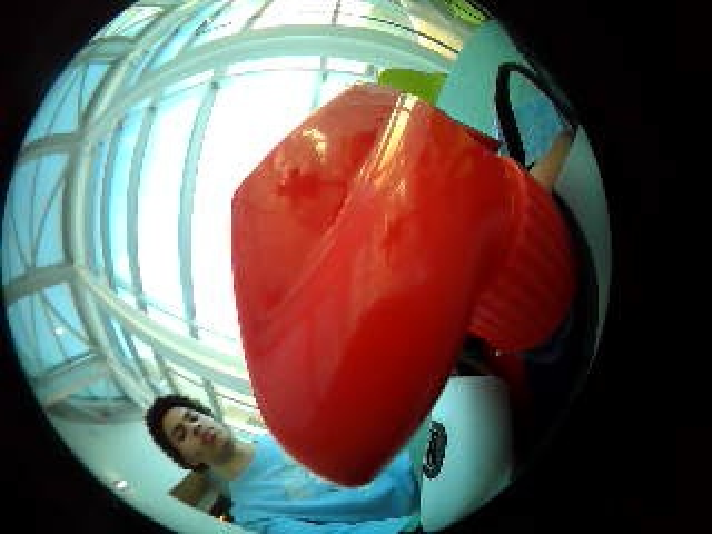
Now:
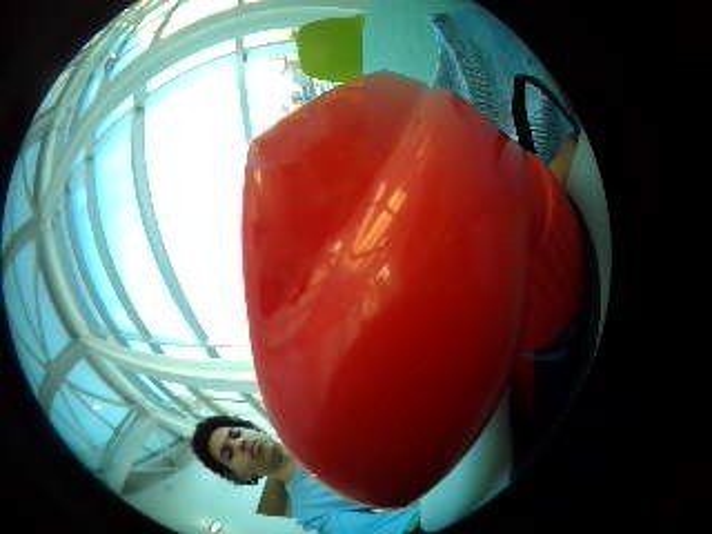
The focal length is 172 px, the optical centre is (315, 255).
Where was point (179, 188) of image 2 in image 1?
[226, 171]
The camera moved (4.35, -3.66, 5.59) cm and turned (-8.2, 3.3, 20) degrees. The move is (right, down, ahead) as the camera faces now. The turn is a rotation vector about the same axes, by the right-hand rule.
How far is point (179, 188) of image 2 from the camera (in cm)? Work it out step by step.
In image 1: (226, 171)
Lens distortion: too large to triangulate
Estimated depth ≈ 135.7 cm
